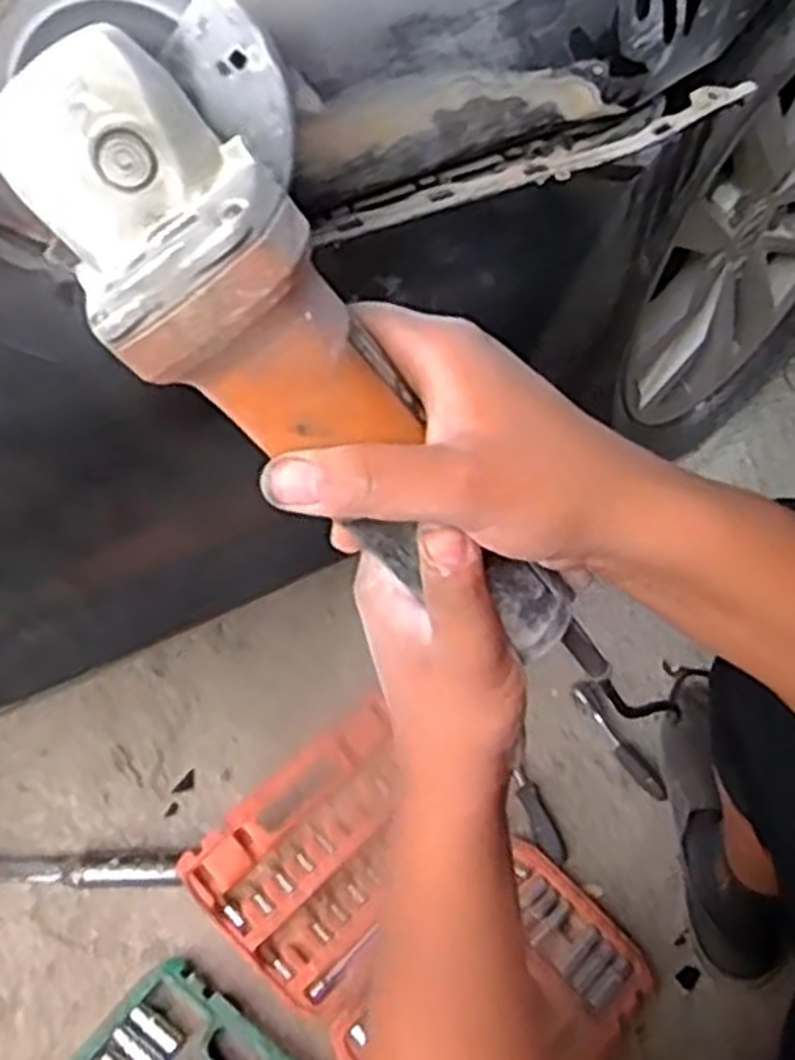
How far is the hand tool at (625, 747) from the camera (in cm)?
99.5
